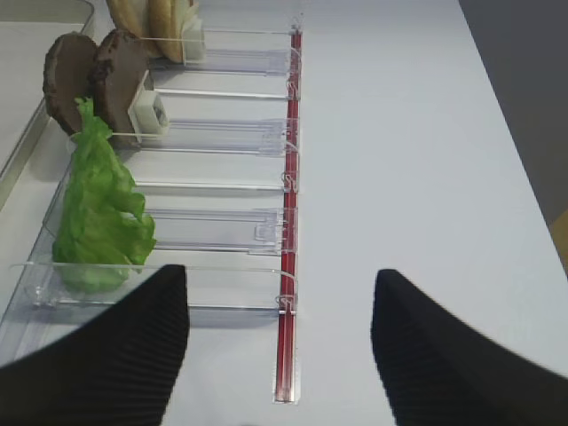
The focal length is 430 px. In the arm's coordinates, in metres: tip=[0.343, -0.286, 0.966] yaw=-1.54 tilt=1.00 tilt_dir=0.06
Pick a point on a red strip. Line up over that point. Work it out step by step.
Red strip: at (290, 204)
Where the gripper would land: (295, 407)
Offset right in the picture ~ -0.001 m
Offset up in the picture ~ 0.149 m
Picture right, in the arm's axes = (cos(yaw), sin(yaw)) = (cos(-1.54), sin(-1.54)) = (0.031, -1.000)
Picture up, in the arm's axes = (-sin(yaw), cos(yaw)) = (1.000, 0.031)
Move = offset right * picture right + offset up * picture up = -0.001 * (0.031, -1.000) + 0.149 * (1.000, 0.031) = (0.149, 0.006) m
Target = tip + move = (0.343, -0.286) + (0.149, 0.006) = (0.492, -0.280) m
Length of the move = sqrt(0.149**2 + 0.006**2) = 0.149 m
Lined up before moving (within 0.02 m)? 0.149 >= 0.02, so no
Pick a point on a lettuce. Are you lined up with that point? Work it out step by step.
Lettuce: at (99, 213)
Where the gripper would land: (295, 407)
Offset right in the picture ~ -0.120 m
Offset up in the picture ~ 0.101 m
Picture right, in the arm's axes = (cos(yaw), sin(yaw)) = (cos(-1.54), sin(-1.54)) = (0.031, -1.000)
Picture up, in the arm's axes = (-sin(yaw), cos(yaw)) = (1.000, 0.031)
Move = offset right * picture right + offset up * picture up = -0.120 * (0.031, -1.000) + 0.101 * (1.000, 0.031) = (0.097, 0.123) m
Target = tip + move = (0.343, -0.286) + (0.097, 0.123) = (0.440, -0.163) m
Length of the move = sqrt(0.097**2 + 0.123**2) = 0.157 m
Lined up (within 0.02 m)? 0.157 >= 0.02, so no
